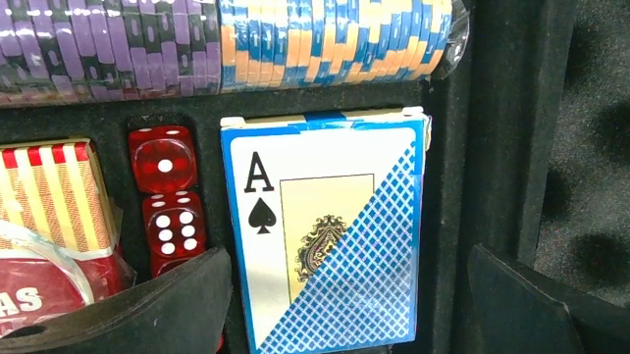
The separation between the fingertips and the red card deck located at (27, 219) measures 88 millimetres.
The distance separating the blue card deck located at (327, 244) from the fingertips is 3 millimetres.
